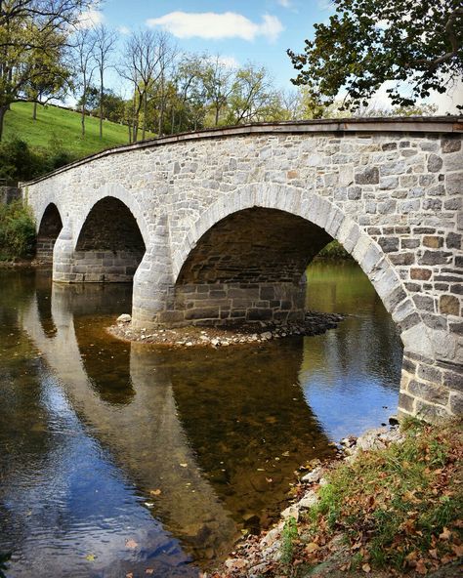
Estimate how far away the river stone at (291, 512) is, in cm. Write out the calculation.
Opposite edges: (280, 513), (299, 513)
Real size ~ 16.1 cm
Size in the image = 299 - 280 = 19 px
Focal length ~ 520 px
Depth = focal length * real size / size in the image = 520 * 16.1 / 19 = 440.6 cm
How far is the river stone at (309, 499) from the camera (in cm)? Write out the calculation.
Opposite edges: (299, 508), (315, 492)
Real size ~ 20.3 cm
Size in the image = sqrt((315 - 299)**2 + (508 - 492)**2) = 23 px
Depth = focal length * real size / size in the image = 520 * 20.3 / 23 = 459.0 cm
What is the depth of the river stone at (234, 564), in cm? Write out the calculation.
Opposite edges: (224, 563), (247, 563)
Real size ~ 17.4 cm
Size in the image = 247 - 224 = 23 px
Depth = focal length * real size / size in the image = 520 * 17.4 / 23 = 393.4 cm
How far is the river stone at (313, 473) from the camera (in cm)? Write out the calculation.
Opposite edges: (304, 482), (323, 468)
Real size ~ 24.2 cm
Size in the image = sqrt((323 - 304)**2 + (482 - 468)**2) = 24 px
Depth = focal length * real size / size in the image = 520 * 24.2 / 24 = 524.3 cm
